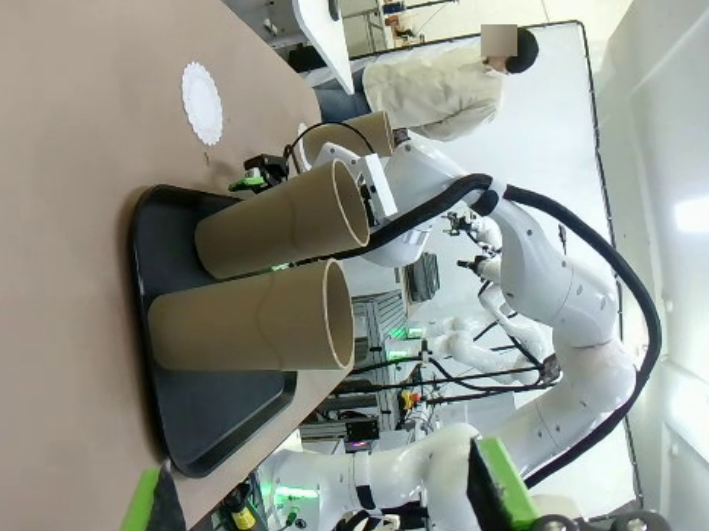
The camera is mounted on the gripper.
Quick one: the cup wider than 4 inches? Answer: no
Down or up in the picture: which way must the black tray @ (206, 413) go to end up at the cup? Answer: up
